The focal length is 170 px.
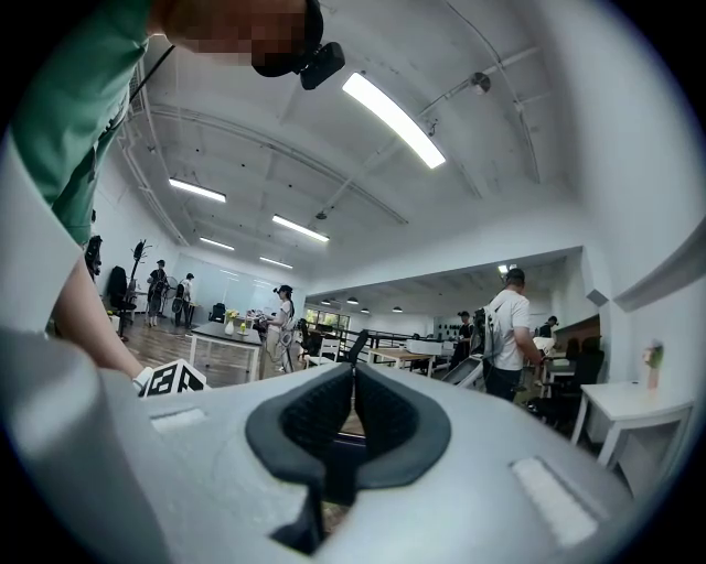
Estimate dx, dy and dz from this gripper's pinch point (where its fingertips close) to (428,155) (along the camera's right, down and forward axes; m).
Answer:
(0.793, -1.400, 1.331)

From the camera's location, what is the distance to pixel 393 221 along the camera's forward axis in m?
3.82

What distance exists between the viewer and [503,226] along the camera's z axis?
1.87 m

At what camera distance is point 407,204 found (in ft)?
10.18

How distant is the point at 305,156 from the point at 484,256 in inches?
123.70

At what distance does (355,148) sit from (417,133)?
118.8 cm

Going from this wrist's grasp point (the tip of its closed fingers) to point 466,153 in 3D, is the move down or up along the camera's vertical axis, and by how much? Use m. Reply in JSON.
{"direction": "up", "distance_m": 1.779}

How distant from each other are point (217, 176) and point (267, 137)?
78.98 inches

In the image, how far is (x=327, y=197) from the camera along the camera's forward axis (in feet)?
10.98

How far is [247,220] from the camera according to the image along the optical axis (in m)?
4.48

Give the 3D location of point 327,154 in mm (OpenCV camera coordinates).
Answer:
(-441, -2017, 2240)

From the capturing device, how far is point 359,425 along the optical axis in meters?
1.58

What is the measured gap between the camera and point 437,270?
2669 mm

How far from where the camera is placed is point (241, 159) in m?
2.38

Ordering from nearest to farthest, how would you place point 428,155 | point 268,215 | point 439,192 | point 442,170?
point 428,155
point 442,170
point 439,192
point 268,215

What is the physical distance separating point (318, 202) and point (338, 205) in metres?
0.46

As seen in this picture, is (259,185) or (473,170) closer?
(473,170)

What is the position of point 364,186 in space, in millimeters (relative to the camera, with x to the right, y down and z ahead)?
(179, -1762, 2824)

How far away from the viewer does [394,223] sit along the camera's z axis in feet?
12.56

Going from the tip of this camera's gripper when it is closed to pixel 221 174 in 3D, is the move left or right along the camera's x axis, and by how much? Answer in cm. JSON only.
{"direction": "left", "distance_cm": 295.8}

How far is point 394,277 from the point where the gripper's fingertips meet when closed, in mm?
3433

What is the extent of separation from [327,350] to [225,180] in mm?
4338

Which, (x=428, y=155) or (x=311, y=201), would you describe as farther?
(x=311, y=201)

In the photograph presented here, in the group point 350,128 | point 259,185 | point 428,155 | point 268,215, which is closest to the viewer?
point 428,155

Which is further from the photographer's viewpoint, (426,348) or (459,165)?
(426,348)

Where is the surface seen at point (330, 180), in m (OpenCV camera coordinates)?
(-0.445, -1.850, 2.726)

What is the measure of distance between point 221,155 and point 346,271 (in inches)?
164.46
